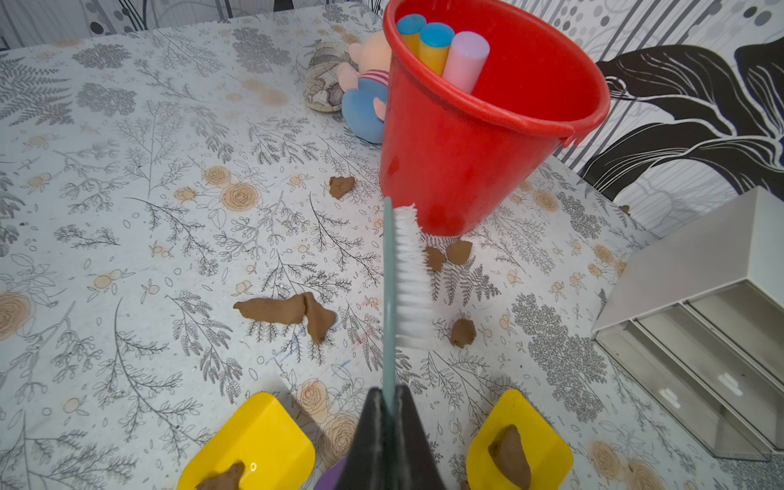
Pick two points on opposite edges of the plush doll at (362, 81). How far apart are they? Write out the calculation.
Real size ~ 12.9 cm
Edge pixels: (358, 136), (366, 42)
Size in the image = sqrt((366 - 358)**2 + (136 - 42)**2) = 94 px
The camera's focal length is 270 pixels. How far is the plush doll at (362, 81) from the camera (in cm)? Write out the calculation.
Distance = focal length * real size / size in the image = 270 * 12.9 / 94 = 37.1 cm
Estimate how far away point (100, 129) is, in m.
0.325
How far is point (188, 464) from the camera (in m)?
0.193
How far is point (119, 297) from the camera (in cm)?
24.4
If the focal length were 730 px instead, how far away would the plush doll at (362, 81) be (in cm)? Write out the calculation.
Distance = focal length * real size / size in the image = 730 * 12.9 / 94 = 100.2 cm
